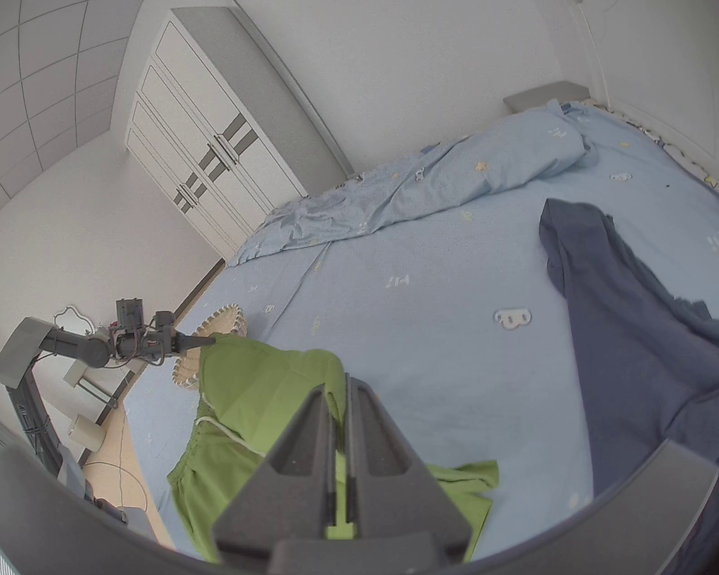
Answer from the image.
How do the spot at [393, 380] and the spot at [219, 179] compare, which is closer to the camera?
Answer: spot at [393, 380]
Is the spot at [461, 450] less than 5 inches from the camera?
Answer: No.
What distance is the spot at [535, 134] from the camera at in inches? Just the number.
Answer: 17.6
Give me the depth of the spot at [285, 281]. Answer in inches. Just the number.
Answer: 29.1
